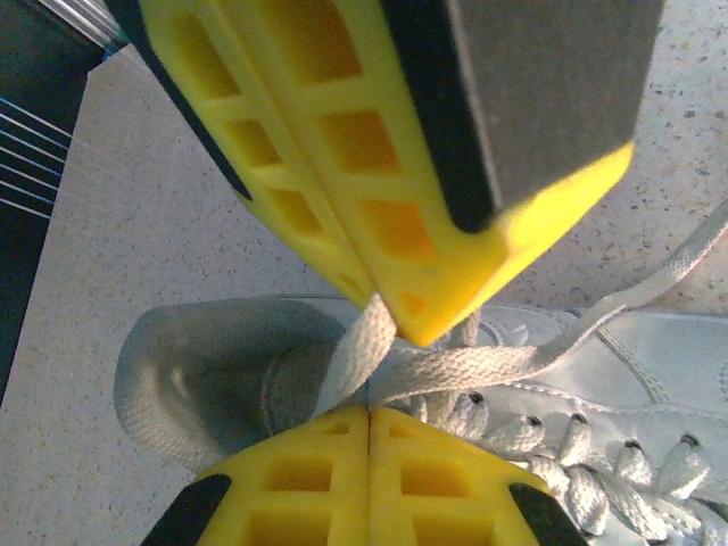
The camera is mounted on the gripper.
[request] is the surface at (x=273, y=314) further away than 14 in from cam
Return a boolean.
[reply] false
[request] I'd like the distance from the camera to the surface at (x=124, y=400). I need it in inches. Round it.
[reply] 6 in
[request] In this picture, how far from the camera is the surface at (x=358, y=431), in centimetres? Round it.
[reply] 8 cm
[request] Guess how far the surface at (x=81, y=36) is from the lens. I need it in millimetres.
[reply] 566 mm
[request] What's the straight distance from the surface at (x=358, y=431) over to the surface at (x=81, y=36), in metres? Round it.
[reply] 0.69 m
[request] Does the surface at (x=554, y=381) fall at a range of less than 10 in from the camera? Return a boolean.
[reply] true
